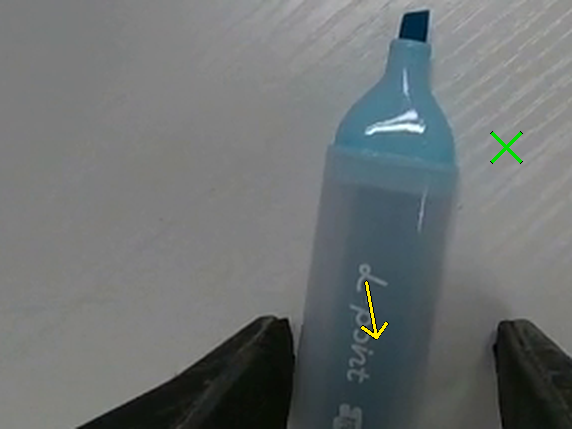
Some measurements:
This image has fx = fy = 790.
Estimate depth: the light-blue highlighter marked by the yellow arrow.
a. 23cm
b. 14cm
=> b
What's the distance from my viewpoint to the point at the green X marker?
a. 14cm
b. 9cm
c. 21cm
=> a
